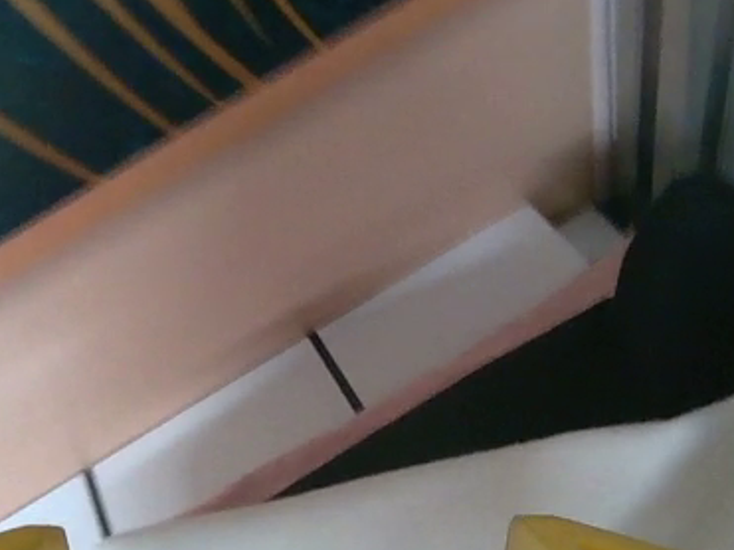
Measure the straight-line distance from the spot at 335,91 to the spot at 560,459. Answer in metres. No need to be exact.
About 0.12 metres apart.
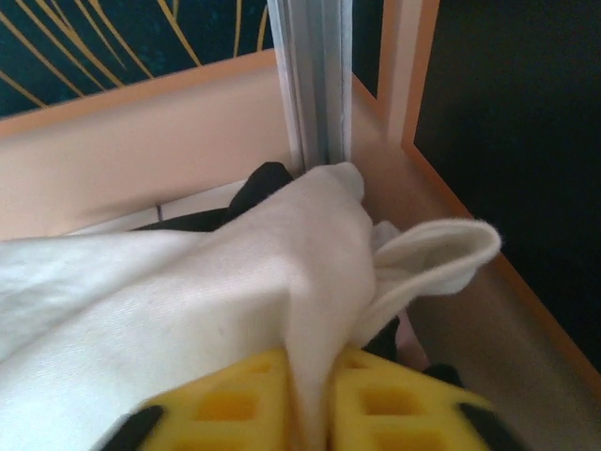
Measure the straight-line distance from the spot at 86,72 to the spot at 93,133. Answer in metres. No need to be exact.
About 0.04 metres apart.
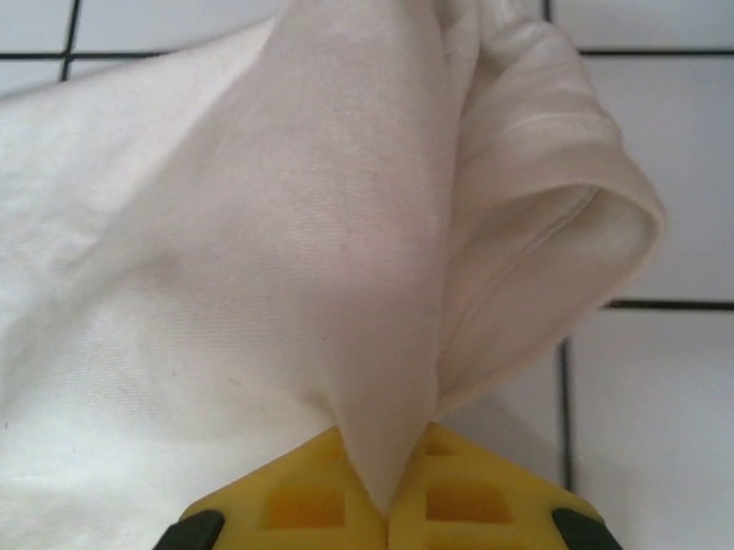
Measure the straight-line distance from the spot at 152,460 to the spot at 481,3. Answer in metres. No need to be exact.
About 0.19 metres apart.
